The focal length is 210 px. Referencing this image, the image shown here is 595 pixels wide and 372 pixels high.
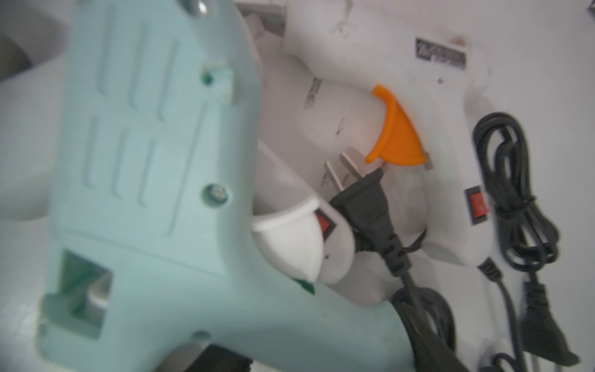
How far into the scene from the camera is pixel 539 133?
0.160m

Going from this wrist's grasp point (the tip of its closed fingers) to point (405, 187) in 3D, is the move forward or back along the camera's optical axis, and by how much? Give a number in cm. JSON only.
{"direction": "forward", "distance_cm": 3.1}

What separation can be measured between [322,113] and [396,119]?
3.7 cm

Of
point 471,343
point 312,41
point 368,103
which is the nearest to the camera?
point 312,41

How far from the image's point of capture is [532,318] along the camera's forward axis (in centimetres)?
15.1

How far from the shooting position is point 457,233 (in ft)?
0.344

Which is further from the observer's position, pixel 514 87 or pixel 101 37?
pixel 514 87

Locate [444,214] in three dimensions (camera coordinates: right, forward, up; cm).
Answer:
(7.1, 10.9, -1.1)

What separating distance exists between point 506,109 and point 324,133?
0.143 metres

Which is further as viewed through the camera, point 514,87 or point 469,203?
point 514,87

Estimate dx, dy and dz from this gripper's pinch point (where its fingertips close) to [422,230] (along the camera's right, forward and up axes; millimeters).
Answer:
(66, 36, 29)

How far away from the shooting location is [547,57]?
16.1cm

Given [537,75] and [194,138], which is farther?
[537,75]

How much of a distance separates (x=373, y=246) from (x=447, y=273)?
0.249 feet

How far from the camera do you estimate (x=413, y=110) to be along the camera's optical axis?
10.2cm

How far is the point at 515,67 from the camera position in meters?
0.152

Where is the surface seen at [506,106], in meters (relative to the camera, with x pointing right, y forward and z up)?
(0.143, 0.150, 0.058)

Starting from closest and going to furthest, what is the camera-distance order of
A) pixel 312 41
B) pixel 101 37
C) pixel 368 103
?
pixel 101 37, pixel 312 41, pixel 368 103

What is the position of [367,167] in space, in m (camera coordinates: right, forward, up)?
(0.033, 0.116, 0.013)

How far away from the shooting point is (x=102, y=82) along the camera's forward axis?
4.8 centimetres

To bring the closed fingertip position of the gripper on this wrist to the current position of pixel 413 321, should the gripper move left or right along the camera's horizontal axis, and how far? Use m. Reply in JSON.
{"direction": "right", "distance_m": 0.034}

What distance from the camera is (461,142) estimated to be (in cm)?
10.2

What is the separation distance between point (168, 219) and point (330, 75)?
0.090 m

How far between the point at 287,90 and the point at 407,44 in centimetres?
5.9

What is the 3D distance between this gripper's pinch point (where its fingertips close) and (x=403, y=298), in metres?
0.053

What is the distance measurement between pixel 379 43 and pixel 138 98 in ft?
0.307

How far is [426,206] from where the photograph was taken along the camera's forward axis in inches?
4.66
